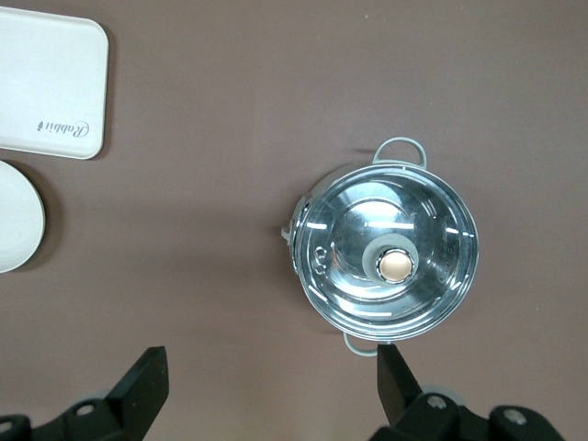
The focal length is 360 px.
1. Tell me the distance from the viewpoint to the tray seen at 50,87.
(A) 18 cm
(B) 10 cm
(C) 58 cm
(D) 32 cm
C
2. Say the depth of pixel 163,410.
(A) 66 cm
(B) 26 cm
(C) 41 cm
A
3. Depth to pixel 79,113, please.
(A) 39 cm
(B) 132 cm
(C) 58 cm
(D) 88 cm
C
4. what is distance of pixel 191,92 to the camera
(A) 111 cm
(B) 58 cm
B
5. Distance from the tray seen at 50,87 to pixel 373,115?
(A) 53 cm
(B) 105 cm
A
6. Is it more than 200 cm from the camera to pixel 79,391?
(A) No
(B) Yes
A
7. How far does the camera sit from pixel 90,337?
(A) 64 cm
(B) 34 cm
A
